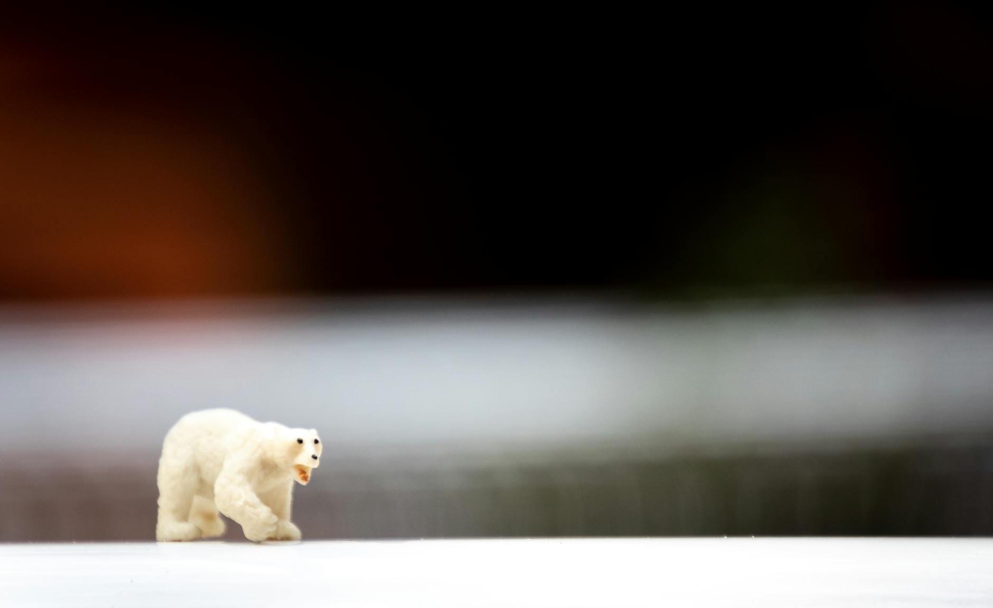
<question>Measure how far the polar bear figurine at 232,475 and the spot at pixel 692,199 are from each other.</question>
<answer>The distance is about 10.3 cm.</answer>
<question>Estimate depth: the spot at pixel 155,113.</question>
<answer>Its depth is about 25.8 cm.</answer>
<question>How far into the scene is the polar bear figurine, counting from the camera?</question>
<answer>Roughly 20.8 cm.</answer>
